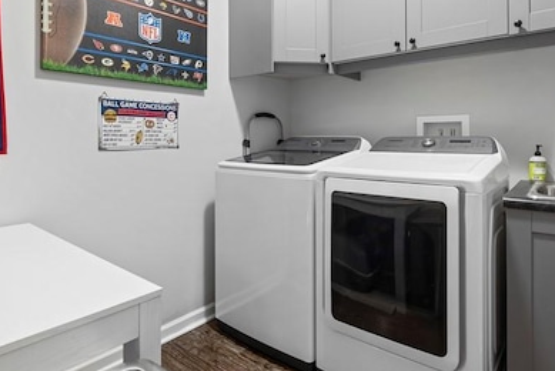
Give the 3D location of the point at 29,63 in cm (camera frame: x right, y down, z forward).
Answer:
(-105, -52, 155)

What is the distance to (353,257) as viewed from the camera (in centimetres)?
158

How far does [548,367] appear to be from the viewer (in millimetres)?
1376

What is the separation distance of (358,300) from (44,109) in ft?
5.19

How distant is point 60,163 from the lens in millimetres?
1687

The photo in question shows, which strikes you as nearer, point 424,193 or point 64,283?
point 64,283

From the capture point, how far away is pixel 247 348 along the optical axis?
6.82ft

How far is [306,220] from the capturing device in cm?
171

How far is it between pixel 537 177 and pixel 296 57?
1402 millimetres

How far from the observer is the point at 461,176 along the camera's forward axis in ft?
4.26

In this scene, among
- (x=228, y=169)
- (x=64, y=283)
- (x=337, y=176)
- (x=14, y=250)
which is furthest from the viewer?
(x=228, y=169)

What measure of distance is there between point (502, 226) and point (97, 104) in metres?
1.93

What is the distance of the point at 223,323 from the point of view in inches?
86.5

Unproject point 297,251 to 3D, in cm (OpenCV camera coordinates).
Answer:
(10, 30, 176)

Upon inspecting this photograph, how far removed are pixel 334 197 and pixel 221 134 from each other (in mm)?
1024

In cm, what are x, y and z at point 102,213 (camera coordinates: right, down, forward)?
(-85, 13, 186)

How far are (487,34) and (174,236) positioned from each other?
6.27 ft

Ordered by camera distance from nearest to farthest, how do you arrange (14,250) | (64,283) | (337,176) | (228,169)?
(64,283) < (14,250) < (337,176) < (228,169)

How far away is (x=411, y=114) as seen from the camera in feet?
7.13

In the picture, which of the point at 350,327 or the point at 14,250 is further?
the point at 350,327

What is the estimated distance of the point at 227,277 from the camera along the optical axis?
211cm

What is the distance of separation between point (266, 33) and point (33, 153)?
4.31ft

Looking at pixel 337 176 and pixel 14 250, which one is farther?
pixel 337 176
